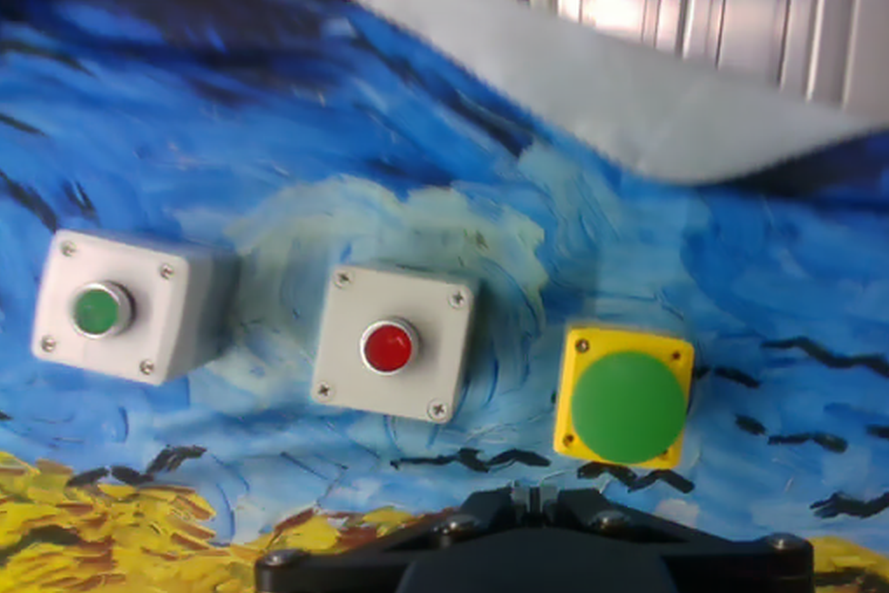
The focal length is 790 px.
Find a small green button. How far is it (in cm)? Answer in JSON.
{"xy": [626, 398], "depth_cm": 40.2}
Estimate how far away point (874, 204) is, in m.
0.476
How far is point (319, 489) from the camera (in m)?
0.486
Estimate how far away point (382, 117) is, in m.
0.474
